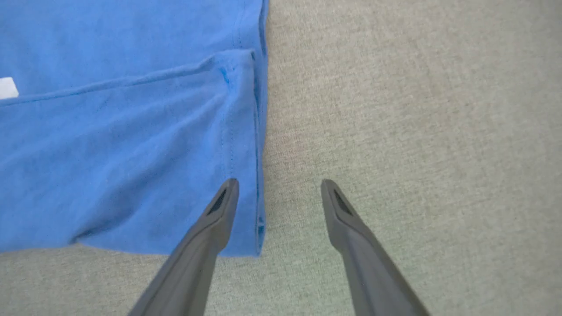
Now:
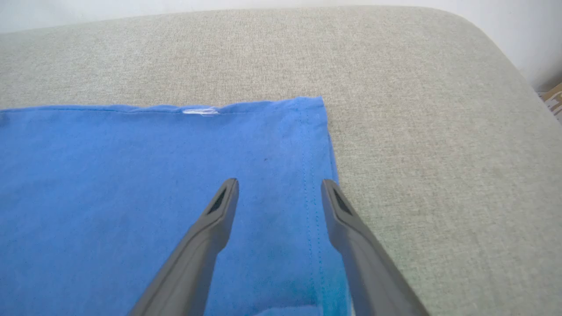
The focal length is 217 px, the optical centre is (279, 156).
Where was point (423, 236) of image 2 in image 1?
[362, 48]
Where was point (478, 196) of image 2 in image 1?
[420, 10]
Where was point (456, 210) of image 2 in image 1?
[397, 23]
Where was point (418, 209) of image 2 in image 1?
[358, 27]
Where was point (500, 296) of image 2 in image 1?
[438, 88]
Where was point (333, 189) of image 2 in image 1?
on the gripper
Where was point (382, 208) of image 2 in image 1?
[323, 32]
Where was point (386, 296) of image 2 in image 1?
on the gripper
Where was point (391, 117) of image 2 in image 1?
out of view
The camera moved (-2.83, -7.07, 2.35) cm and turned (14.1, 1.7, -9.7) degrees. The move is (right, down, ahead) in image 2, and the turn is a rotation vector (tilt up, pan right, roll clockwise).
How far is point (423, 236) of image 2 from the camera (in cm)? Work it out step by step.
Same point in image 1: (362, 48)
Lens distortion: small
With the camera's turn undone = (362, 48) rotated by (-14.1, -1.7, 9.7) degrees = (360, 122)
Shift in y = 122 - 236 = -114 px
Pixels from centre = 122 - 156 = -34 px
Depth = (focal length * move down - pixels from centre * move ahead) / shift = (217 * (-7.07) - (-34) * 2.35) / (-114) = (-1534.19 - (-79.9)) / (-114) = -1454.29 / (-114) = 12.8 cm
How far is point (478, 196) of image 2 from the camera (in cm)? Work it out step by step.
Same point in image 1: (420, 10)
Lens distortion: too large to triangulate
Depth ≈ 13.8 cm
